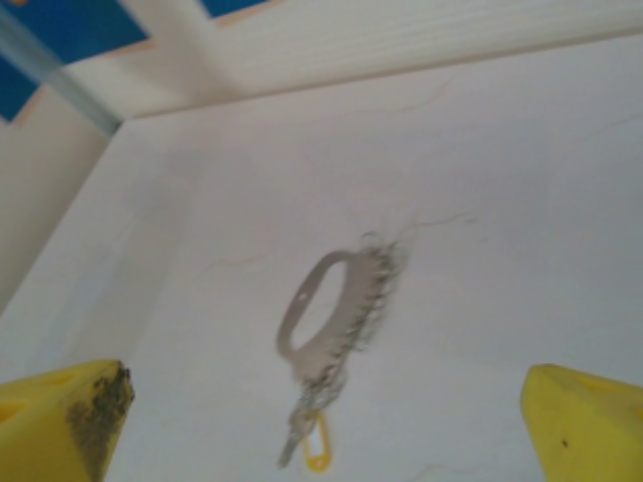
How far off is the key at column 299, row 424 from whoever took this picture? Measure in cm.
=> 34.3
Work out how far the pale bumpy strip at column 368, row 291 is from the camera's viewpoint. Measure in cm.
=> 38.0
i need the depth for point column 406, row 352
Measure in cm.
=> 33.7
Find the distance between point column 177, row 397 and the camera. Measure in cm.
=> 41.1
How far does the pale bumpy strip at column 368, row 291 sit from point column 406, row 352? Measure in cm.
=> 6.9
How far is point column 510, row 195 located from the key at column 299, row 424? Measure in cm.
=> 28.3
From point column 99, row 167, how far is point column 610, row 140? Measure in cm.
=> 78.7
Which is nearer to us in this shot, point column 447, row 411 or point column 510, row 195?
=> point column 447, row 411
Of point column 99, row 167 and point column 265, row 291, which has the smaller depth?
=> point column 265, row 291
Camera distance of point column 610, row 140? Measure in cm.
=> 35.3
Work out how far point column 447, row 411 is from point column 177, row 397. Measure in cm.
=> 27.2
